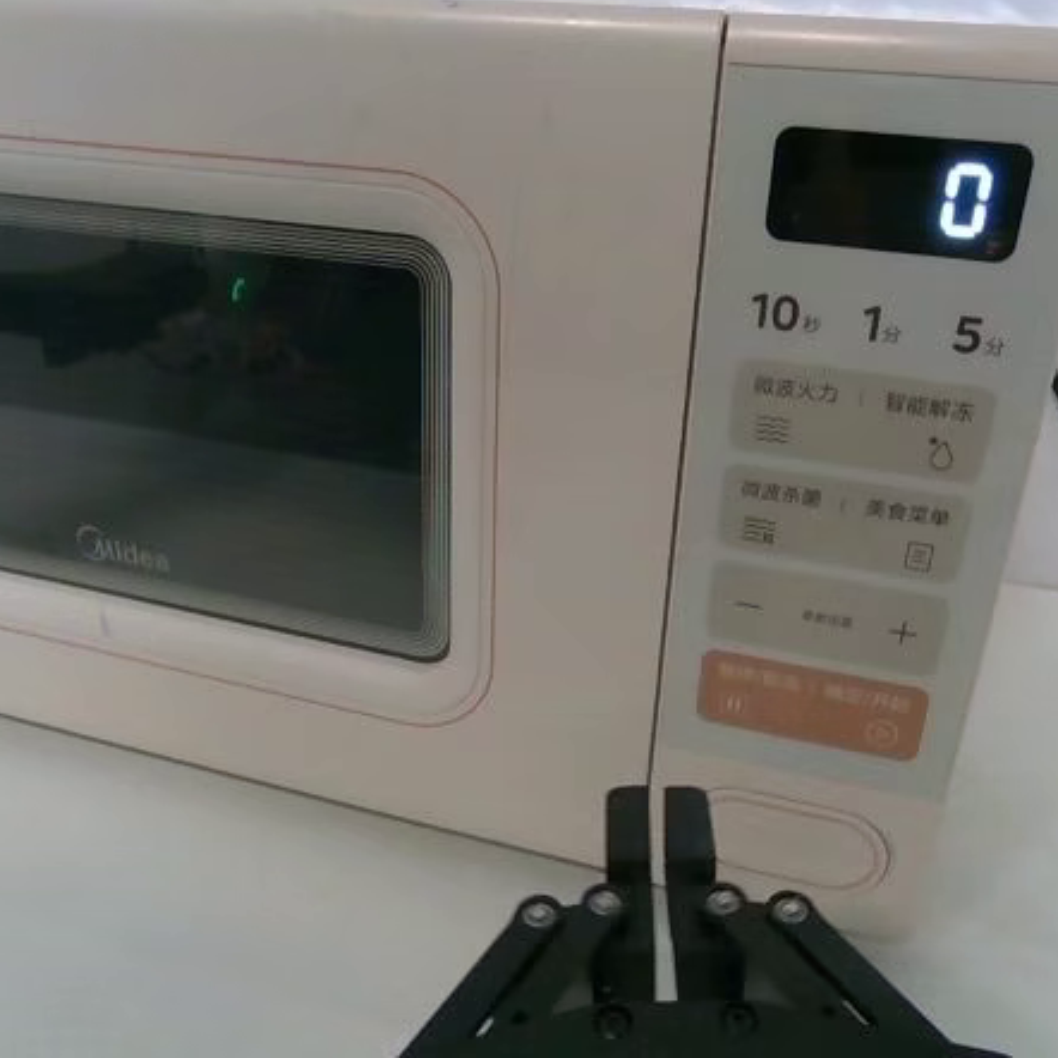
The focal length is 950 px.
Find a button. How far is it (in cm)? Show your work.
Pixel: (901, 424)
Endpoints: (732, 401), (986, 437)
Size in pixels = sqrt((986 - 732)**2 + (437 - 401)**2) = 257 px
Physical size ~ 5.8 cm
Distance = focal length * physical size / size in pixels = 950 * 5.8 / 257 = 21.4 cm
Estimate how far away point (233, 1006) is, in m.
0.25
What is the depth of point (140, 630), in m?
0.30
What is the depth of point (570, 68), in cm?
20.7
